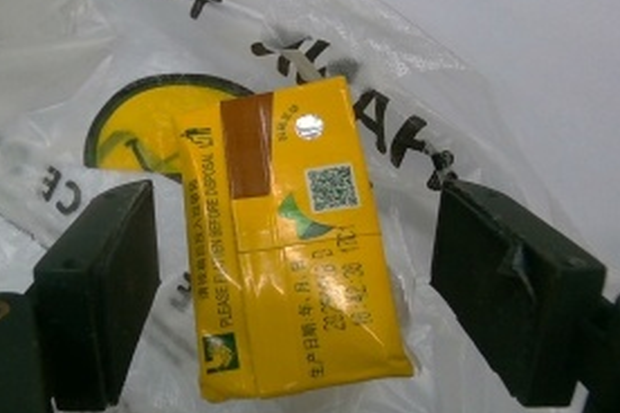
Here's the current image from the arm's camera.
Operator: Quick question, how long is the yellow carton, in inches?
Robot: about 2.4 in
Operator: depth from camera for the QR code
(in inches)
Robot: about 3.9 in
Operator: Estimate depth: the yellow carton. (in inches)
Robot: about 3.7 in
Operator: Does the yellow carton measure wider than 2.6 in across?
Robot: no
